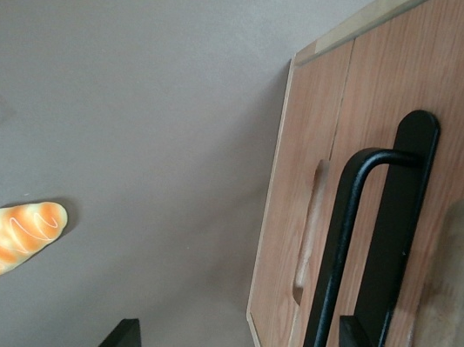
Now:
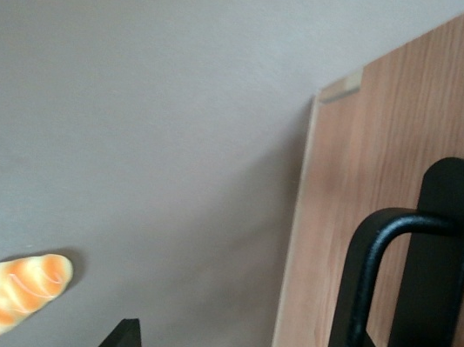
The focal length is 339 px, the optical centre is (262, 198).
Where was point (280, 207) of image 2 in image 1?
[258, 164]
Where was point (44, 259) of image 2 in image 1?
[42, 206]
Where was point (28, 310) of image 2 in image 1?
[28, 250]
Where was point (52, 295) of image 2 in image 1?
[50, 238]
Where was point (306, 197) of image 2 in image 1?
[281, 154]
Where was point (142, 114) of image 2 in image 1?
[129, 73]
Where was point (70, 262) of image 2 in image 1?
[65, 209]
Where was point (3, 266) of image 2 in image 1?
[4, 211]
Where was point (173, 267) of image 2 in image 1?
[160, 217]
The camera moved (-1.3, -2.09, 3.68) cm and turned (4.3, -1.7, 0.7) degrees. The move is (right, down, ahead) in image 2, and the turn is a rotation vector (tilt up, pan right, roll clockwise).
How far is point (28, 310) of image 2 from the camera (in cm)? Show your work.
Same point in image 1: (28, 250)
Lens distortion: small
Without the rotation = (28, 250) rotated by (-4.3, 1.7, -0.7) degrees = (40, 278)
Shift in y = 278 − 310 = -32 px
Pixels from centre = 278 − 198 = 80 px
Depth = (focal length × move down − pixels from centre × move ahead) / shift = (339 × (-2.09) − 80 × 3.68) / (-32) = (-708.51 − 294.4) / (-32) = -1002.91 / (-32) = 31.3 cm
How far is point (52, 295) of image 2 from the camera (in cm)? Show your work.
Same point in image 1: (50, 238)
Lens distortion: small
Without the rotation = (50, 238) rotated by (-4.3, 1.7, -0.7) degrees = (62, 266)
Shift in y = 266 − 295 = -29 px
Pixels from centre = 266 − 198 = 68 px
Depth = (focal length × move down − pixels from centre × move ahead) / shift = (339 × (-2.09) − 68 × 3.68) / (-29) = (-708.51 − 250.24) / (-29) = -958.75 / (-29) = 33.1 cm
